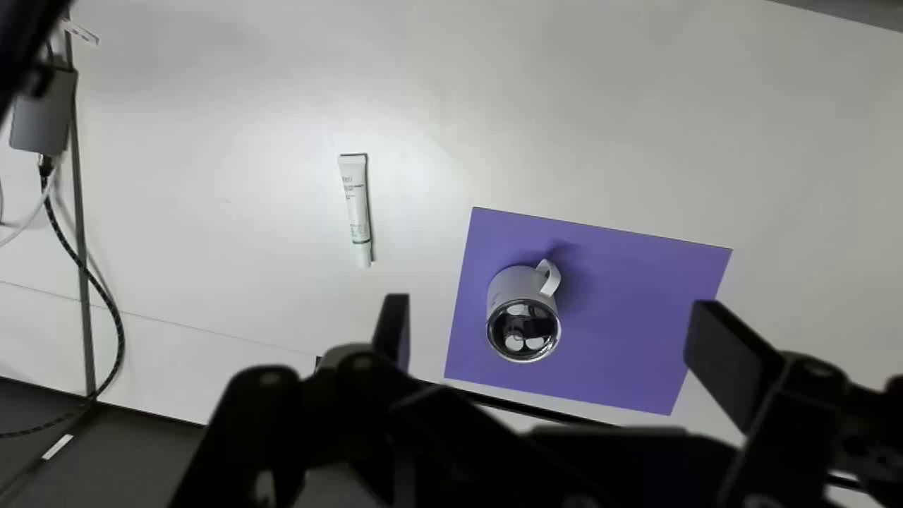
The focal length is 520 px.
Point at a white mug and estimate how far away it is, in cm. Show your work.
Position in the image: (522, 309)
Edge pixels: (524, 266), (524, 362)
Apparent span = 362 − 266 = 96 px
Real span ≈ 11.7 cm
Distance = focal length × real span / apparent span = 520 × 11.7 / 96 = 63.4 cm
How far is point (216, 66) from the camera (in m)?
0.599
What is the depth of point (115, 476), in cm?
74.8
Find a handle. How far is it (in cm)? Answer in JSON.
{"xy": [547, 267], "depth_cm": 62.2}
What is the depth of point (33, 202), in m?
0.684
